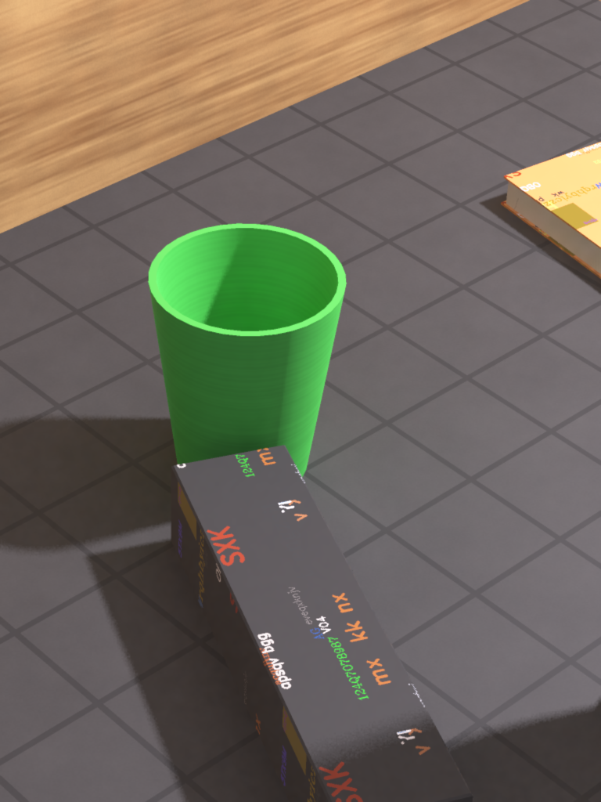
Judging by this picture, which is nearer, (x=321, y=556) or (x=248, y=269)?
(x=321, y=556)

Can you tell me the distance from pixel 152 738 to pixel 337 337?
254 millimetres

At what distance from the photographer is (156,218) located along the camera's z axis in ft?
3.527

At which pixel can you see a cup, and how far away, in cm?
(245, 369), 86.3 cm

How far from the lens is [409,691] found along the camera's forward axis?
778 millimetres

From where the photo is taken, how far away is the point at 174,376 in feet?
2.901

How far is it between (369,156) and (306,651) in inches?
15.52

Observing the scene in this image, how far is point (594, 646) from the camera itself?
33.68 inches

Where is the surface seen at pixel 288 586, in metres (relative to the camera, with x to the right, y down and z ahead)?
(-0.004, 0.066, 0.818)

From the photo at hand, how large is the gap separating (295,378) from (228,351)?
0.106ft

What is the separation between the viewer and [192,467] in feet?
2.851

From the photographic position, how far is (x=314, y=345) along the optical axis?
0.869 metres

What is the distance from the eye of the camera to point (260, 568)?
825mm

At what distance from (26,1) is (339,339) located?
0.660 feet

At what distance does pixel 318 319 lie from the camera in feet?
2.826

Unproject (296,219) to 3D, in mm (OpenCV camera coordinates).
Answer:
(-2, -85, 1079)

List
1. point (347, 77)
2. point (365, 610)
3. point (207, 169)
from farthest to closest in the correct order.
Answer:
1. point (347, 77)
2. point (207, 169)
3. point (365, 610)

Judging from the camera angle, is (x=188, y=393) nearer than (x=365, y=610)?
No
